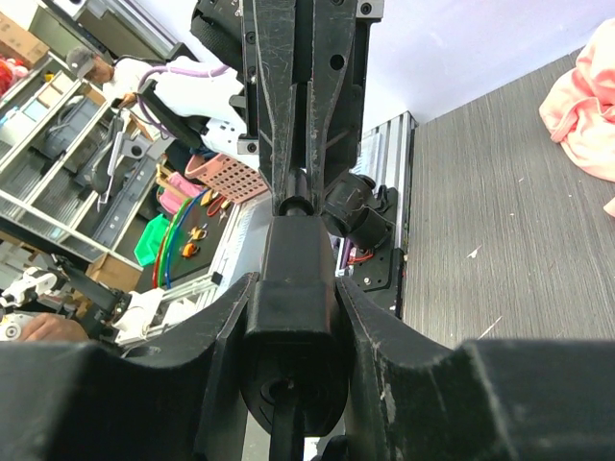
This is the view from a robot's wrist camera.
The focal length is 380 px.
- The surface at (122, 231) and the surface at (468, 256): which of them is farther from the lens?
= surface at (122, 231)
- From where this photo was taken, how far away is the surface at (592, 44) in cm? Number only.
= 45
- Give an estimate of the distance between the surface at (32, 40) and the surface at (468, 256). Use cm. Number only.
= 444
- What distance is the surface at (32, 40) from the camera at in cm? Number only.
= 348
